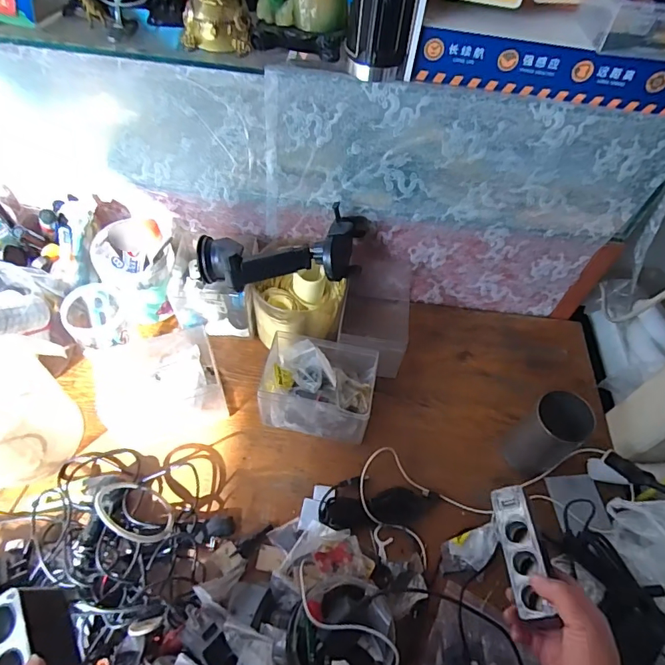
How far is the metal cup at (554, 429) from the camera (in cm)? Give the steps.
Edges: (582, 398), (515, 472)
True span ≈ 11.9 cm
Apparent span = √((582 - 515)² + (472 - 398)²) = 100 px
Focal length ≈ 470 px
Depth = focal length · true span / apparent span = 470 · 11.9 / 100 = 55.9 cm
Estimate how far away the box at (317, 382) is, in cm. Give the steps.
Edges: (261, 376), (373, 399)
True span ≈ 14.6 cm
Apparent span = √((373 - 261)² + (399 - 376)²) = 114 px
Depth = focal length · true span / apparent span = 470 · 14.6 / 114 = 60.2 cm
